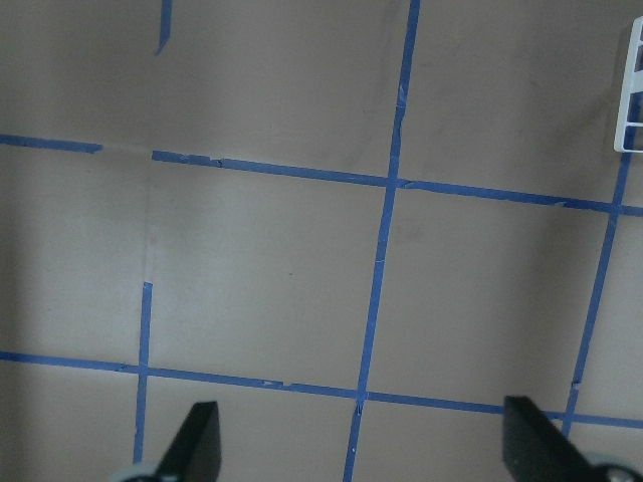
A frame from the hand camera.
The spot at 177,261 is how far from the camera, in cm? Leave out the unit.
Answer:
50.0
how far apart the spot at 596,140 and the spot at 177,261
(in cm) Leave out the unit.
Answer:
45.2
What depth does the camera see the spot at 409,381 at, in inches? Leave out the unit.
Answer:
20.5
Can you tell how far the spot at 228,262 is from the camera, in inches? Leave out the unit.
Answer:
19.7
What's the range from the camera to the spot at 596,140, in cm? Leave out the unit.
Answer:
47.4
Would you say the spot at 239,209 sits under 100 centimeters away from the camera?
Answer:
yes
